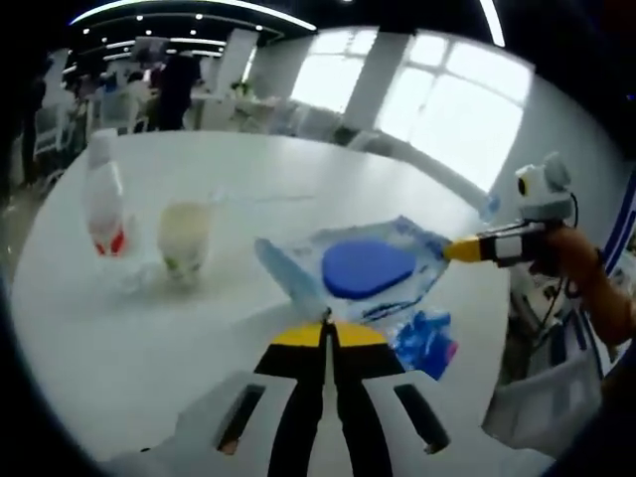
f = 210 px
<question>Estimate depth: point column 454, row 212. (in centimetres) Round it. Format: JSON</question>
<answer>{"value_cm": 100}</answer>
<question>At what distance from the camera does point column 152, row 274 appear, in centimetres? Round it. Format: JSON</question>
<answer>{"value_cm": 19}</answer>
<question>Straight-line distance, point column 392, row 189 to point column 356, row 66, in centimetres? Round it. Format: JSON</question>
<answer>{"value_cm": 303}</answer>
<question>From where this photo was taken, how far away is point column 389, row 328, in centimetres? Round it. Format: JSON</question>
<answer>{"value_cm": 26}</answer>
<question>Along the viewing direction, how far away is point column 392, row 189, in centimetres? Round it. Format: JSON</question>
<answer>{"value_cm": 85}</answer>
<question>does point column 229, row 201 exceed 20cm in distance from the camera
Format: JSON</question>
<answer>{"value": true}</answer>
